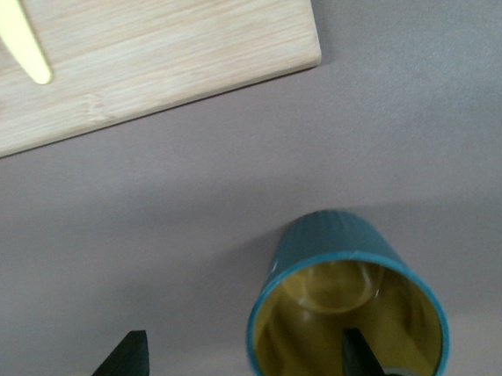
Could you say whether the cup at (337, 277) or the cutting board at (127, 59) is closer to the end effector tips?
The nearer one: the cup.

